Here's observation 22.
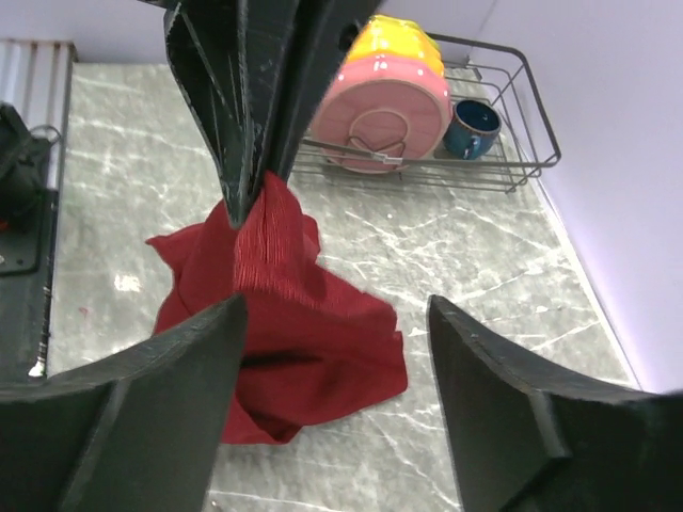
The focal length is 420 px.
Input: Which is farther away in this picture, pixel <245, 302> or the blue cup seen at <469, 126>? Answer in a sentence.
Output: The blue cup seen at <469, 126> is deeper.
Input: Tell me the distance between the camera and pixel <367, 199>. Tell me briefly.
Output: 25 in.
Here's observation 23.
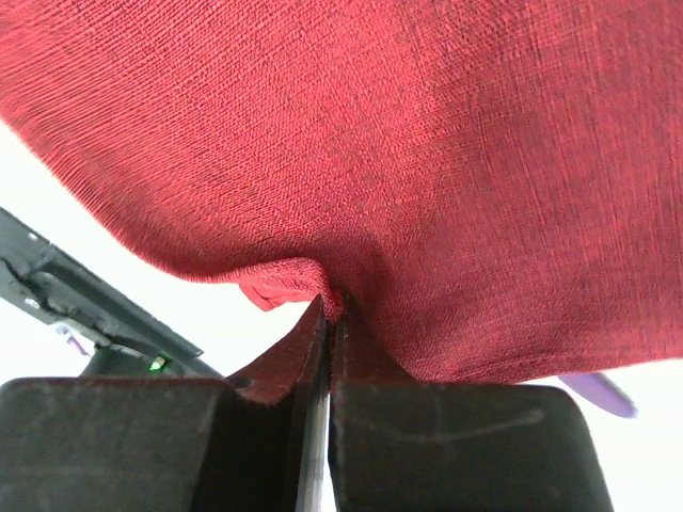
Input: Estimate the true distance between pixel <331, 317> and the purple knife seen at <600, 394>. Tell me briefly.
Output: About 7 in.
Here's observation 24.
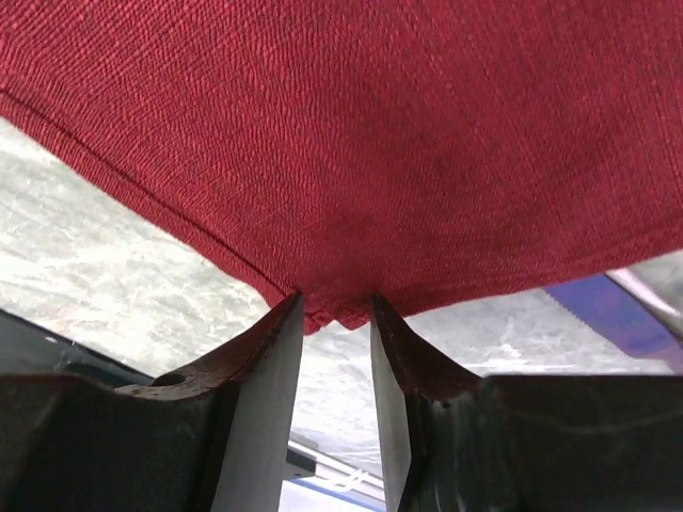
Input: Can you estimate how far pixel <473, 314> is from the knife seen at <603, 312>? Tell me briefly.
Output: About 2 in apart.
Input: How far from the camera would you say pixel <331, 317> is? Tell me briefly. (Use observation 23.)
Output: Depth: 5 in.
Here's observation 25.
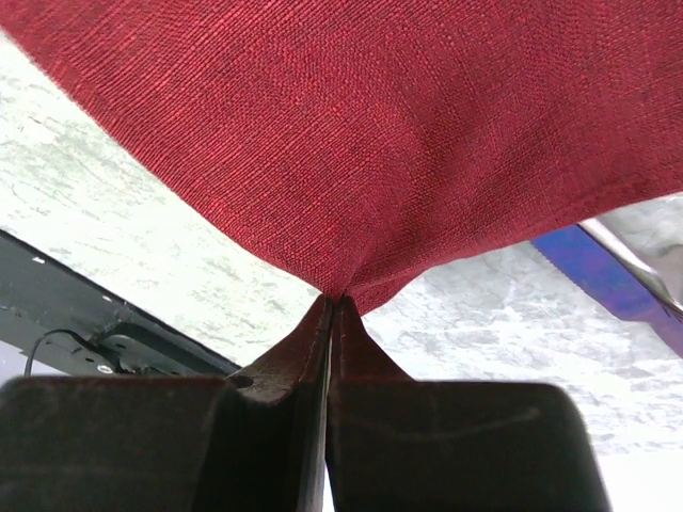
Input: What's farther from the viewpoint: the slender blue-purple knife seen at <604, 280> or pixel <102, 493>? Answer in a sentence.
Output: The slender blue-purple knife seen at <604, 280> is further away.
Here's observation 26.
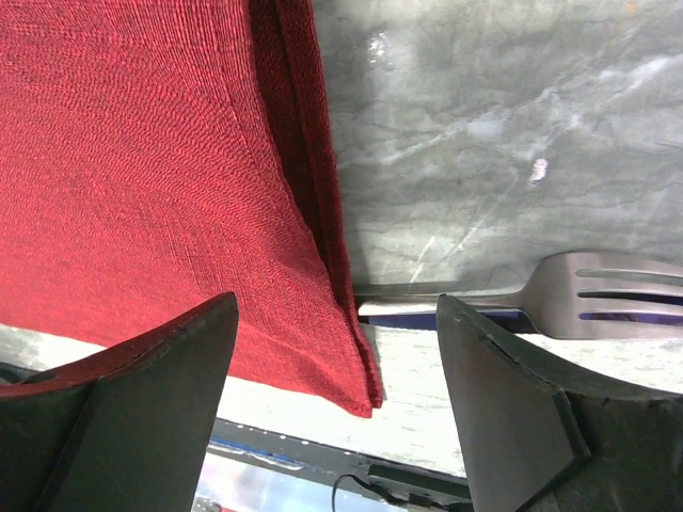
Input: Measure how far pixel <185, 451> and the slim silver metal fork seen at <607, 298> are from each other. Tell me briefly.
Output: Best guess: 5 in.
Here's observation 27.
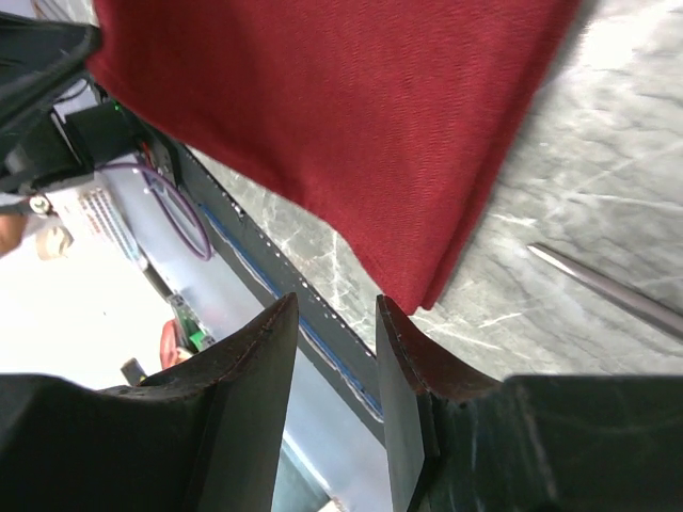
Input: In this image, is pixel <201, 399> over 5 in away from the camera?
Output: no
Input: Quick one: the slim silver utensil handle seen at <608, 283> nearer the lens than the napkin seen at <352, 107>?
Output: yes
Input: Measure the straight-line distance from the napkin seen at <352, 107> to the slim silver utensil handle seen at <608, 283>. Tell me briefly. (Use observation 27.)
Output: roughly 5 in
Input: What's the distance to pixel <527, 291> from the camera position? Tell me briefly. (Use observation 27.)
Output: Depth: 7 in.
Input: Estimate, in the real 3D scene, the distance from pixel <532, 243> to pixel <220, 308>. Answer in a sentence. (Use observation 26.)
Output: I'd say 4 in.
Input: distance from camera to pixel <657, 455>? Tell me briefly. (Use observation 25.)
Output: Somewhere near 13 in.
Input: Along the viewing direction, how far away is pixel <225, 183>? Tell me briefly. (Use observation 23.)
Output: Approximately 5 in.
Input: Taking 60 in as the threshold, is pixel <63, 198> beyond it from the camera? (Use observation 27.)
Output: no
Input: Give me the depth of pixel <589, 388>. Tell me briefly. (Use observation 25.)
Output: Roughly 10 in from the viewpoint.
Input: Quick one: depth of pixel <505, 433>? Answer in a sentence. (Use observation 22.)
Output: It's about 3 in away.
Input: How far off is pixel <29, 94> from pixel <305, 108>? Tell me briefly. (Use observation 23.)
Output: 3 in
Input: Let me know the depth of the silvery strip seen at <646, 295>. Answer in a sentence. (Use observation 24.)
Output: It's roughly 6 in from the lens.
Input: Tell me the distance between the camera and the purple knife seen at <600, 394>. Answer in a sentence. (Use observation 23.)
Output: It's 9 in away.
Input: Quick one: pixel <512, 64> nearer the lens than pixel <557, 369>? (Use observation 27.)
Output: yes
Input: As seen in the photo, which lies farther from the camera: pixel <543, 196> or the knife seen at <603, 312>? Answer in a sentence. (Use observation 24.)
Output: It's the knife seen at <603, 312>.
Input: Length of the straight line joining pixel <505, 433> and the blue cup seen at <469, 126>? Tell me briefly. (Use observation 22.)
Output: Close to 26 in.
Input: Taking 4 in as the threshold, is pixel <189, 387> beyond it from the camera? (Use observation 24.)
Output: no
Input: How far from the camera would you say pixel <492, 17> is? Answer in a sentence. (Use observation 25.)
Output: Pixel <492, 17> sits about 4 in away.
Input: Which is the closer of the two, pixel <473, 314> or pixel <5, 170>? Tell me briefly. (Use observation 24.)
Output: Closer: pixel <5, 170>
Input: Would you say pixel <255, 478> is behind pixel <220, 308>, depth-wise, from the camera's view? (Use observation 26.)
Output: yes
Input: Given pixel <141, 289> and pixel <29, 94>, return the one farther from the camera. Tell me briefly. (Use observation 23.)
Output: Probably pixel <141, 289>.
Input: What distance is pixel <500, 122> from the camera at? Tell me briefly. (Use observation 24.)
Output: Roughly 4 in.
